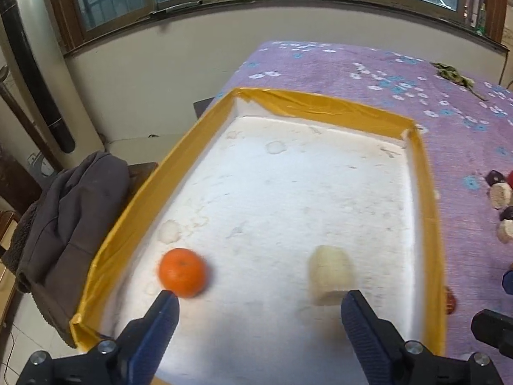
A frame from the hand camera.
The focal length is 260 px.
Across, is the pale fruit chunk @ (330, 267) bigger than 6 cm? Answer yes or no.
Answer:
No
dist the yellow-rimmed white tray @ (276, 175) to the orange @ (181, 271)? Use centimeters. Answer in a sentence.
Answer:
The real-world distance between the yellow-rimmed white tray @ (276, 175) and the orange @ (181, 271) is approximately 13.4 cm.
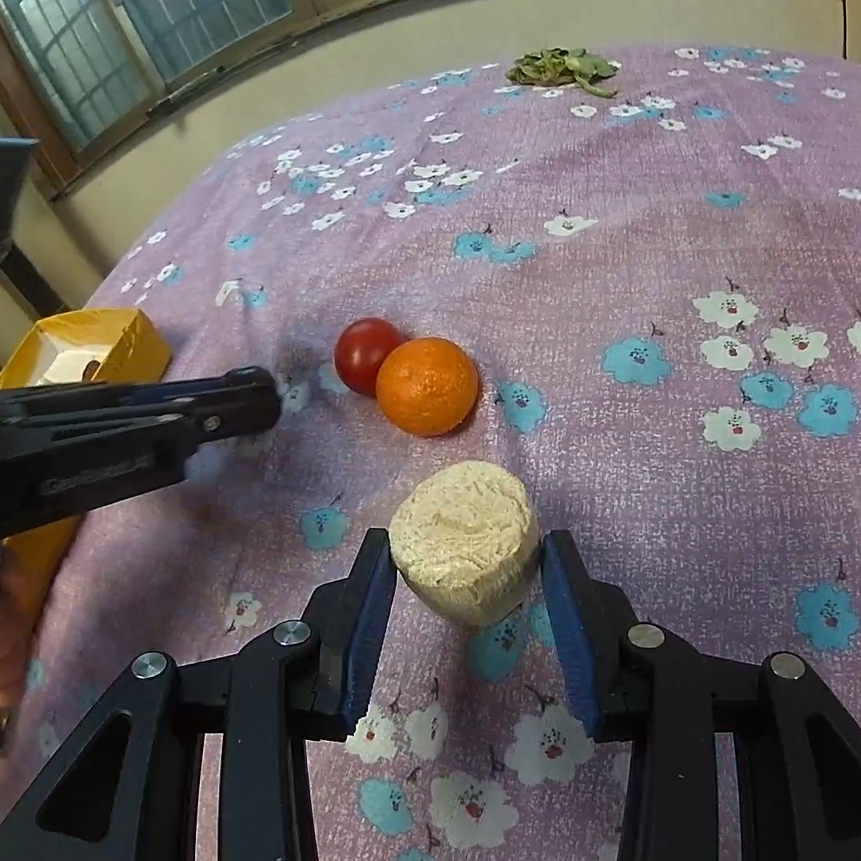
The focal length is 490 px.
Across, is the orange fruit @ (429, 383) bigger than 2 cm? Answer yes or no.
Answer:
Yes
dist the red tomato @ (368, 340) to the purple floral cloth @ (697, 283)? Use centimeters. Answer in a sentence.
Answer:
The real-world distance between the red tomato @ (368, 340) and the purple floral cloth @ (697, 283) is approximately 14.0 cm.
